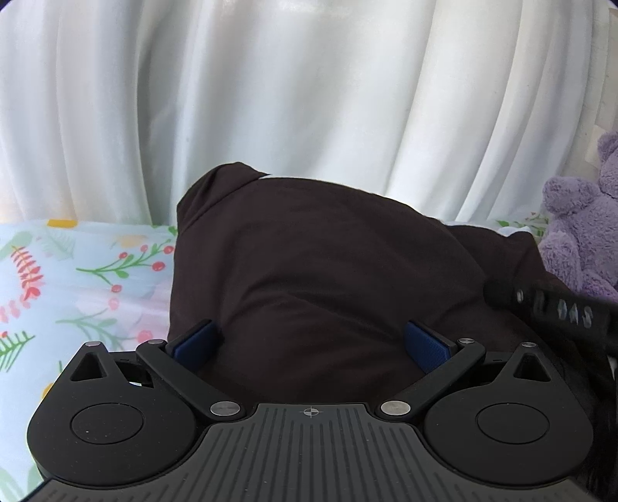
Q: Distance of the white curtain located at (309, 96) from the lens? Round it.
A: 34 cm
Q: For my depth test, please say which of the surface at (340, 121) and the surface at (107, 374) is the farther object.
A: the surface at (340, 121)
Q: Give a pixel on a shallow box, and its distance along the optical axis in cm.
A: not visible
Q: Which one is less deep in the scene, the surface at (444, 350) or the floral bed sheet located at (77, 278)?
A: the surface at (444, 350)
Q: Let me check the distance from the surface at (462, 115) to the surface at (226, 149). Round it.
A: 36 cm
